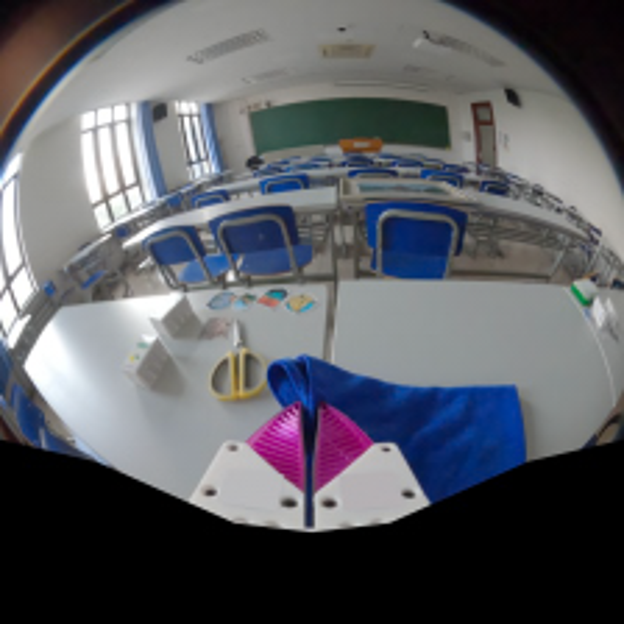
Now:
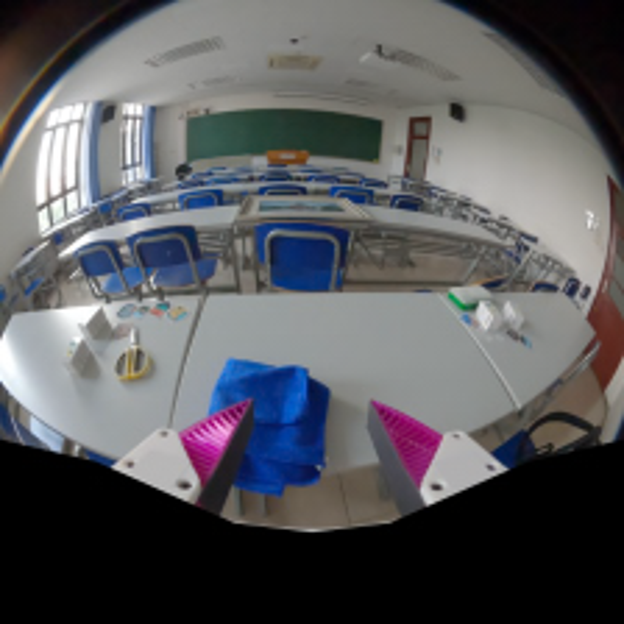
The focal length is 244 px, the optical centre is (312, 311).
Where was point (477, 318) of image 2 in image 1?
[593, 315]
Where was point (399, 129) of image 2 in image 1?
[464, 115]
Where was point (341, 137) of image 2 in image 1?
[410, 124]
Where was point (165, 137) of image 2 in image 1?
[229, 132]
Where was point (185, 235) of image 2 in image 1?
[281, 216]
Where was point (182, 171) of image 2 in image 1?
[254, 162]
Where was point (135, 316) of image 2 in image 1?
[235, 307]
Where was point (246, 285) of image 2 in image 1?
[344, 274]
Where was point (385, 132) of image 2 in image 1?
[451, 118]
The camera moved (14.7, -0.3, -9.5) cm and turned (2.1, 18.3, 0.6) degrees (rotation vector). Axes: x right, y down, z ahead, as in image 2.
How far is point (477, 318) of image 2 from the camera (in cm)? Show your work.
Same point in image 1: (593, 315)
Lens distortion: too large to triangulate
Estimated depth ≈ 53.3 cm
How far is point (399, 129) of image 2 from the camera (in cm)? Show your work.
Same point in image 1: (464, 115)
Lens distortion: too large to triangulate
Estimated depth ≈ 554.8 cm
